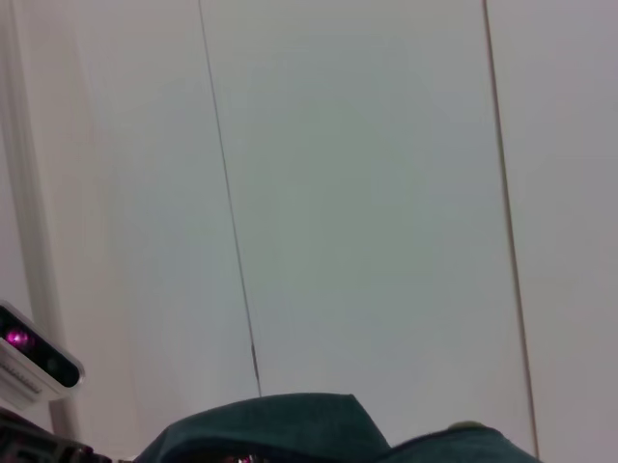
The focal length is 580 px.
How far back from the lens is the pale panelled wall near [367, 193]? 51.7 centimeters or so.
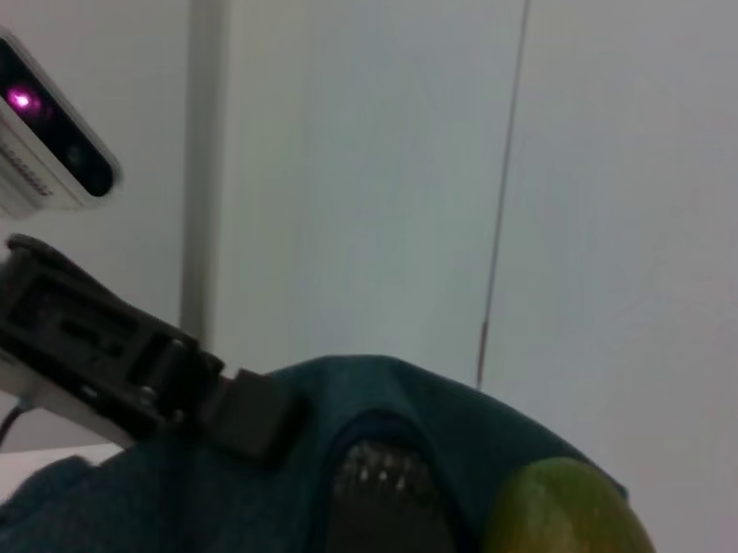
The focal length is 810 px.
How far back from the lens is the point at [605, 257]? 42.5 centimeters or so.
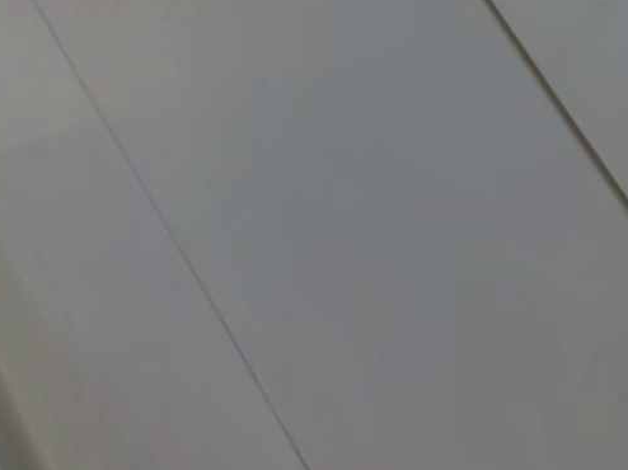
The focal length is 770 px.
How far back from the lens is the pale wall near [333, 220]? 44.6 centimeters or so.
